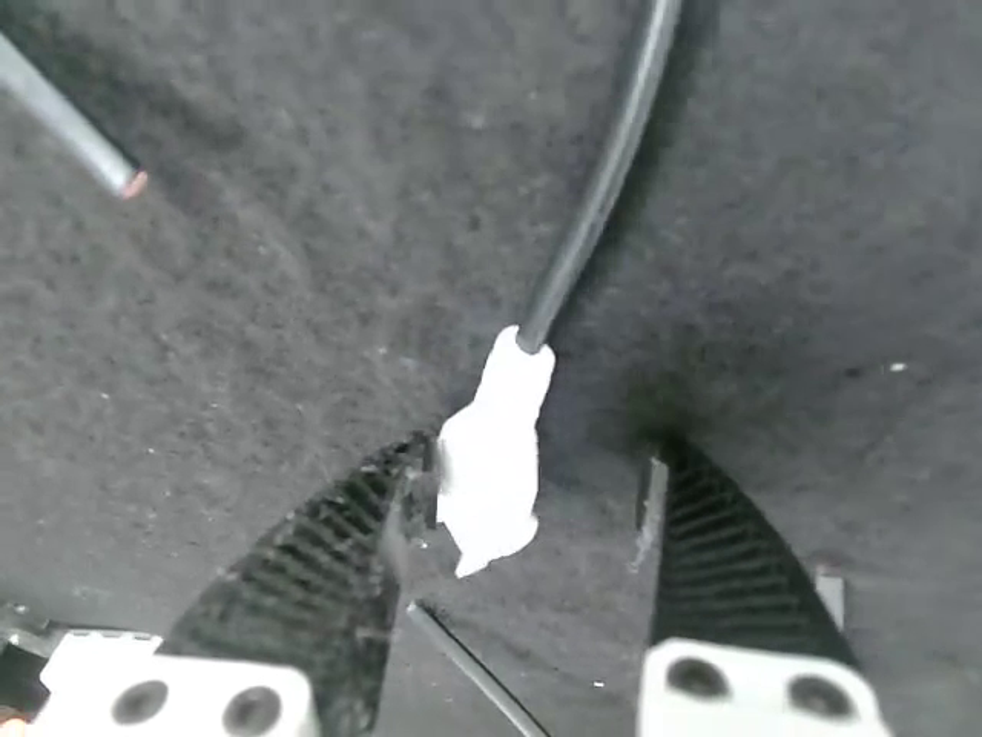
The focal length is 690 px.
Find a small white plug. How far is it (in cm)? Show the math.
Pixel: (488, 469)
Opposite edges: (437, 446), (537, 456)
Size in the image = sqrt((537 - 437)^2 + (456 - 446)^2) = 100 px
True size: about 1.9 cm
Depth = focal length * true size / size in the image = 690 * 1.9 / 100 = 13.1 cm
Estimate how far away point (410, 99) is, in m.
0.086
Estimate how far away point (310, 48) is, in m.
0.085
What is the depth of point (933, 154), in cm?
7.5
